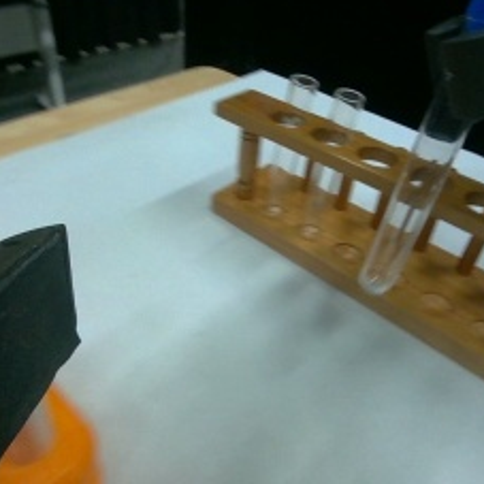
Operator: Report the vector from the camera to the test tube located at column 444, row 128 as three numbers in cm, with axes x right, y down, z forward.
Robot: [6.1, -3.1, 14.1]
